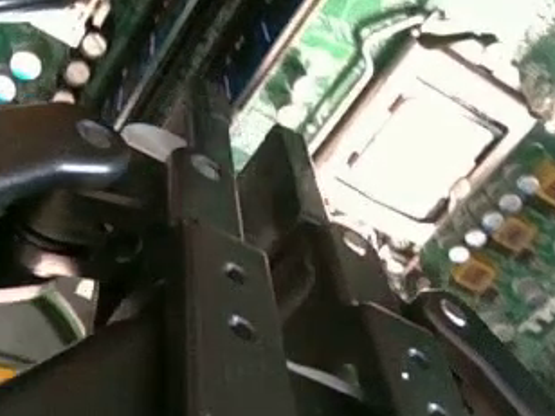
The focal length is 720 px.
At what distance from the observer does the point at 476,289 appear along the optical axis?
9.54 inches

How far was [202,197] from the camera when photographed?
0.375ft

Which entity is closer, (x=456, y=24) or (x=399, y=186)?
(x=456, y=24)

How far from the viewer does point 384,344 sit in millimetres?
98

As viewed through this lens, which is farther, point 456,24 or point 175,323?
point 456,24

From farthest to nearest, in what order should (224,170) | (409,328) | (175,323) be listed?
(224,170)
(409,328)
(175,323)

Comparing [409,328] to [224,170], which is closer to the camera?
[409,328]

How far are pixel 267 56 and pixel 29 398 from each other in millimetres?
107

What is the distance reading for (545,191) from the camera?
218mm

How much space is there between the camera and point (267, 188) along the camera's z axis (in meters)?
0.146

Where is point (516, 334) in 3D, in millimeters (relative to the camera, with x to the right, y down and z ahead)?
(82, 44, 261)

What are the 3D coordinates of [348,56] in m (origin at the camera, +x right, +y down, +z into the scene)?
(0.019, -0.040, 0.193)

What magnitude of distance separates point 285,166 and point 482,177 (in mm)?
89

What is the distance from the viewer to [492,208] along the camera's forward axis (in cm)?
22.5

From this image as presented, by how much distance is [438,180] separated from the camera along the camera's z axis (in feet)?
0.702

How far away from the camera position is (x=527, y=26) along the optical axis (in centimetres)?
19.6

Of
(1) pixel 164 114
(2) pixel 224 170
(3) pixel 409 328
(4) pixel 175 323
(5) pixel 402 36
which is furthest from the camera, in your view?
(5) pixel 402 36

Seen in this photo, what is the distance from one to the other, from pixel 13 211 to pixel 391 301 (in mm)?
62

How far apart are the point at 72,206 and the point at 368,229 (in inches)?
5.11

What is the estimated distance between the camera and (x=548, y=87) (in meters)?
0.207

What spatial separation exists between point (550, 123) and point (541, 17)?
33mm

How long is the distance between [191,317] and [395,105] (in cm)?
13.0

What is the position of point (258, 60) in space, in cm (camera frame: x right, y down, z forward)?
(-0.4, -3.4, 16.2)
